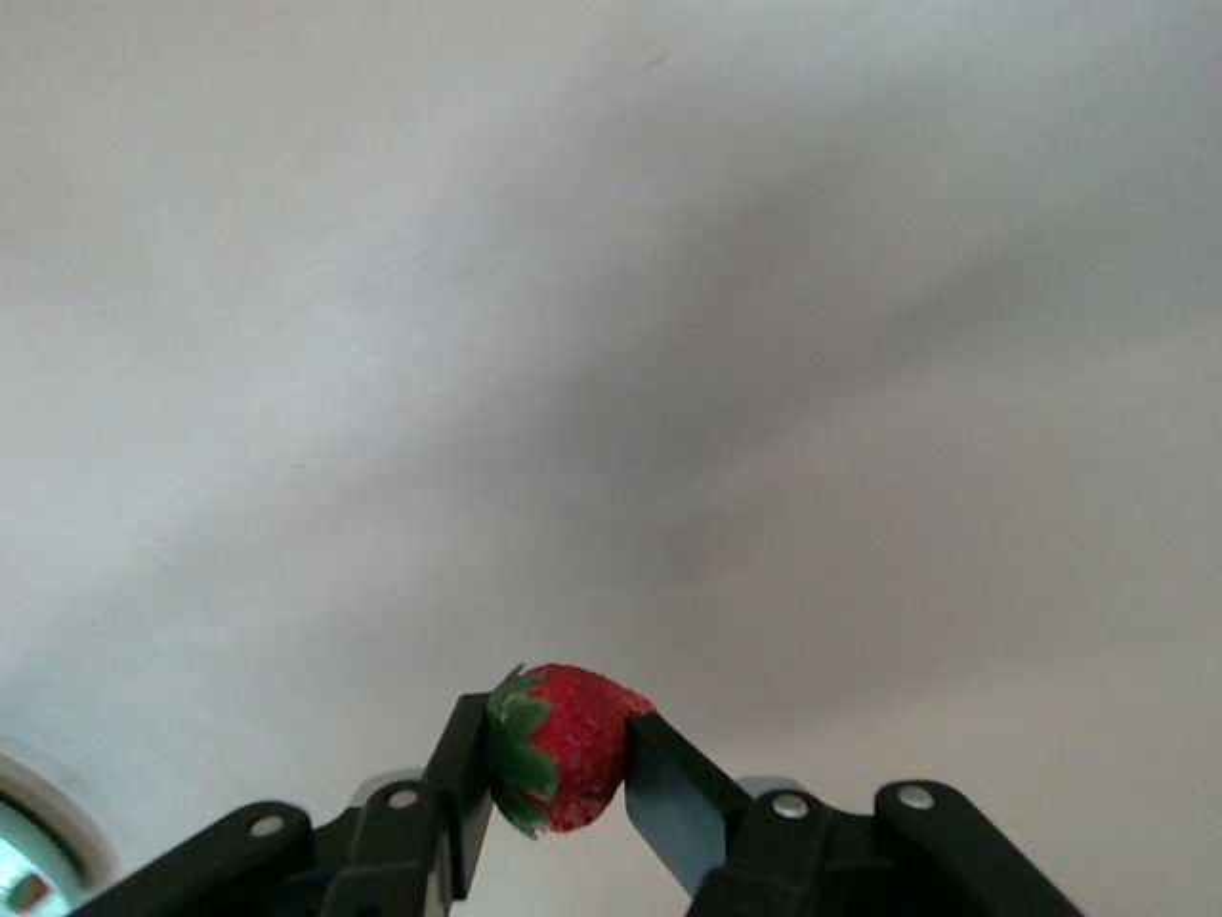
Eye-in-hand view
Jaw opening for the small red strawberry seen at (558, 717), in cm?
2.7 cm
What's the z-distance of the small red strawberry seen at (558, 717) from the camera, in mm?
134 mm
